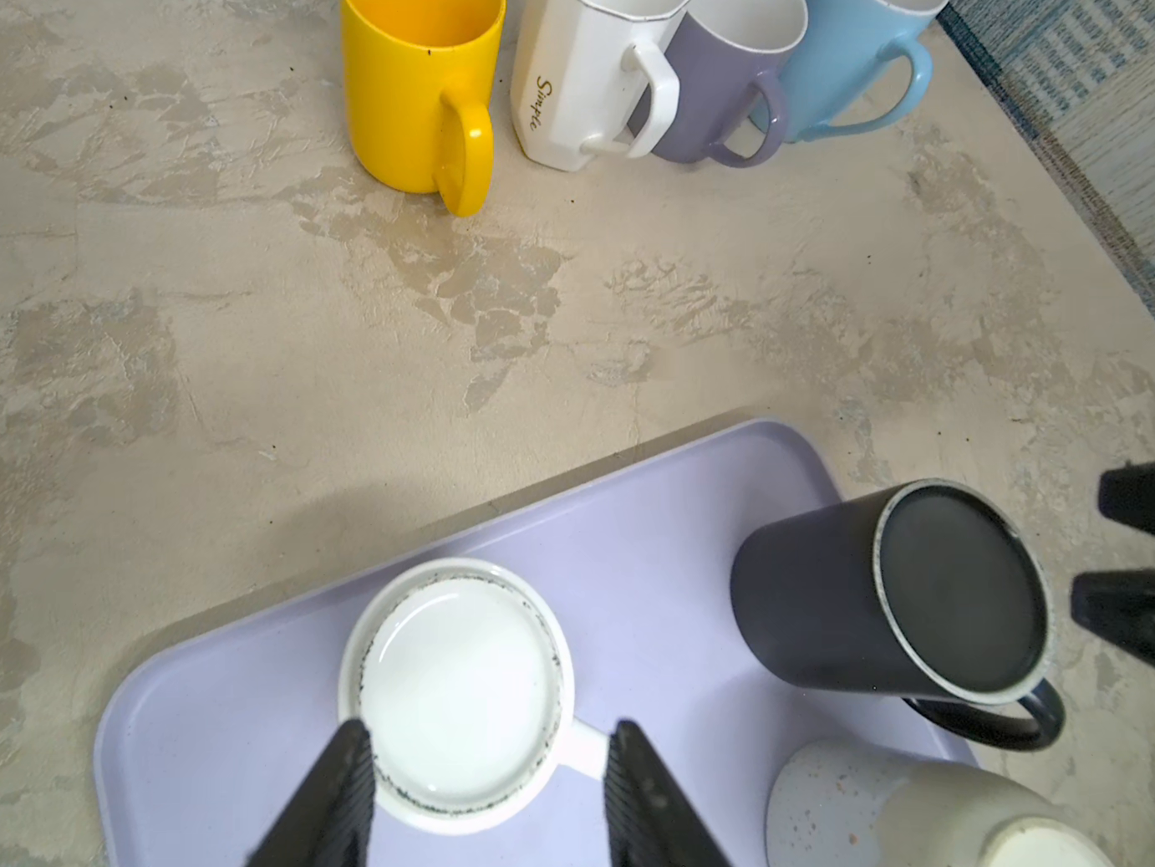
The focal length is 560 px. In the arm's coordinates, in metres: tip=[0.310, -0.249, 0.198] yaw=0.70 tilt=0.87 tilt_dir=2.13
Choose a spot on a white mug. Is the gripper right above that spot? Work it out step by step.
White mug: at (463, 686)
Spot straight below the gripper: (440, 721)
Error right in the picture ≈ 0.008 m
Error up in the picture ≈ 0.009 m
Picture right, in the arm's axes = (cos(yaw), sin(yaw)) = (cos(0.70), sin(0.70)) = (0.765, 0.644)
Picture up, in the arm's axes = (-sin(yaw), cos(yaw)) = (-0.644, 0.765)
Move = error right × picture right + error up × picture up = 0.008 × (0.765, 0.644) + 0.009 × (-0.644, 0.765) = (0.000, 0.012) m
Goal = tip + move = (0.310, -0.249) + (0.000, 0.012) = (0.310, -0.237) m
Distance to move = √(0.000² + 0.012²) = 0.012 m
Lined up (within 0.02 m)? 0.012 < 0.02, so yes
